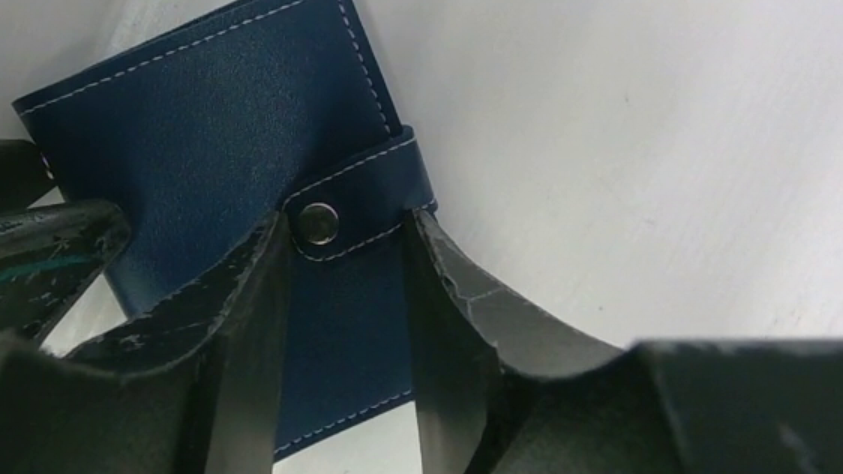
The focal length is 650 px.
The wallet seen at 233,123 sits three centimetres from the gripper's fingertips.
